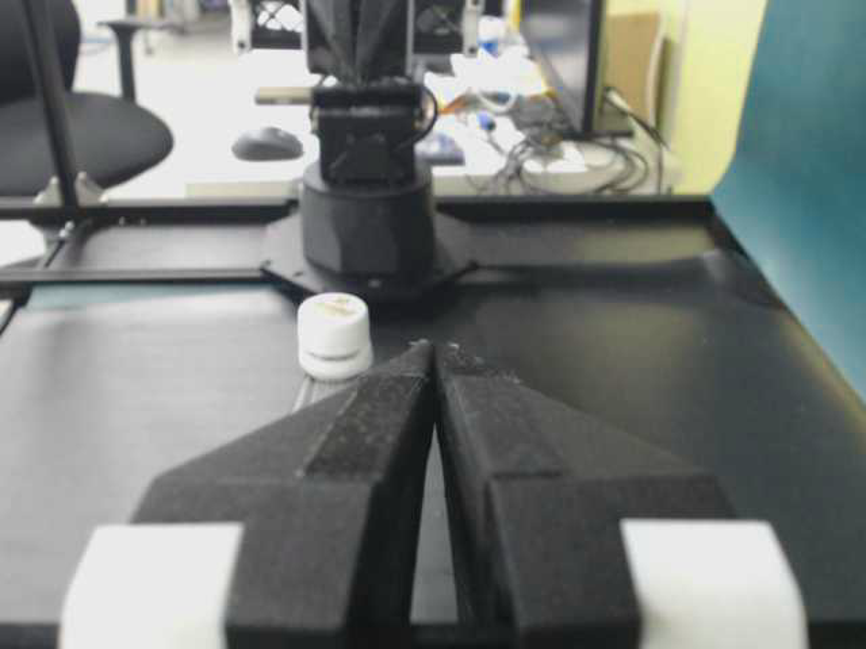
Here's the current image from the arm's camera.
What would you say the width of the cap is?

That'd be about 3.2 centimetres.

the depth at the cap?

Approximately 37.8 centimetres.

